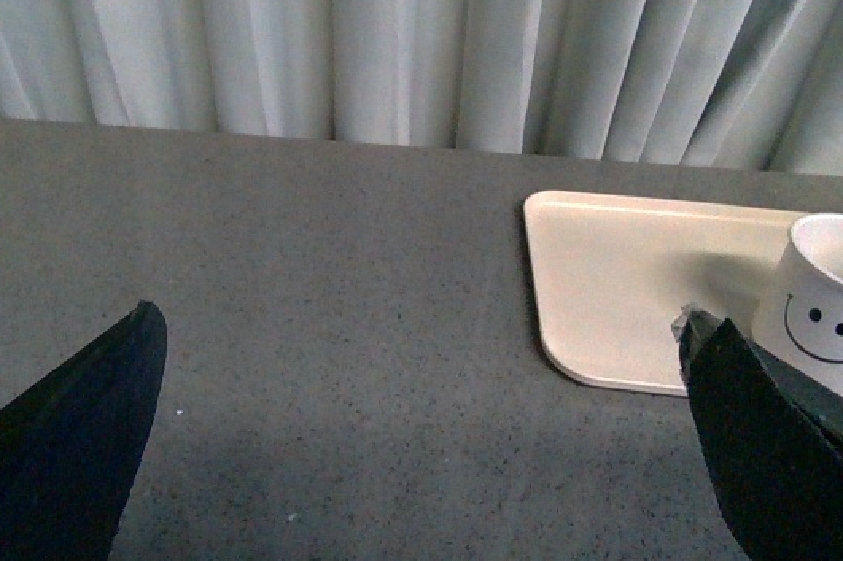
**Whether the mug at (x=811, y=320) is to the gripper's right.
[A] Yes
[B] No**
A

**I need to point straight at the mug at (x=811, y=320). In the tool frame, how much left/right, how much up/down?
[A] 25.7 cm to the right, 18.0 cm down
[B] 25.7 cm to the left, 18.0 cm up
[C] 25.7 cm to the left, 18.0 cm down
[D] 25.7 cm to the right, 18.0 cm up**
A

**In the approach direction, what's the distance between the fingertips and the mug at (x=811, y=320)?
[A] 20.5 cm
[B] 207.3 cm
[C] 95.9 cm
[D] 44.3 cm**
A

